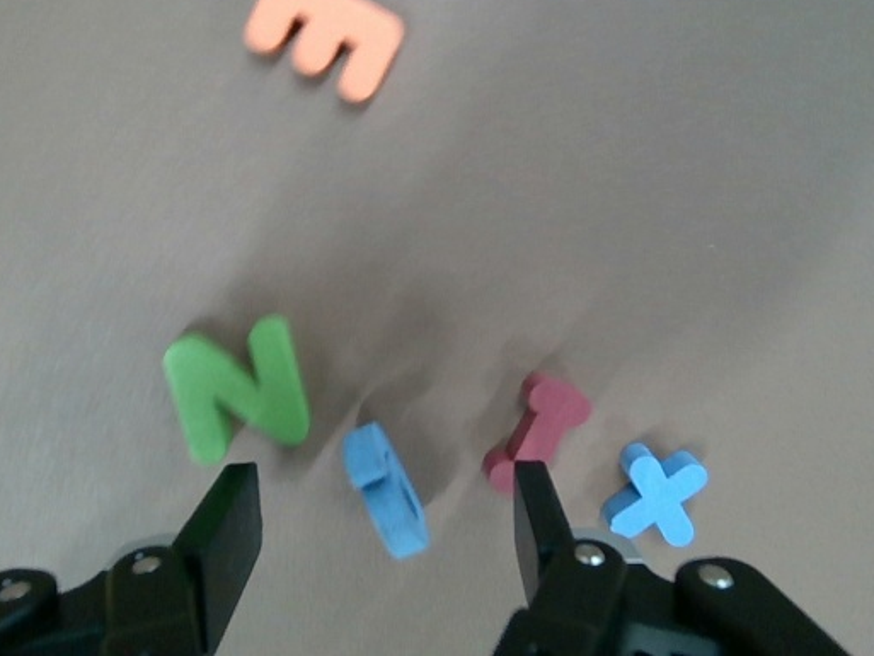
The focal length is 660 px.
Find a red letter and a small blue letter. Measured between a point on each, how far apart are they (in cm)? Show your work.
Red letter: at (540, 426), depth ≈ 16.7 cm
Small blue letter: at (387, 488), depth ≈ 16.4 cm
Gap in the image plane ≈ 4.1 cm
Depth gap = 16.7 - 16.4 = 0.3 cm
Total distance = √(gap in the image plane² + depth gap²) = √(4.1² + 0.3²) = 4.1 cm
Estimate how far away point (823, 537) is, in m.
0.190
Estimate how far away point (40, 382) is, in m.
0.160
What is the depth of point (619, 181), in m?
0.167
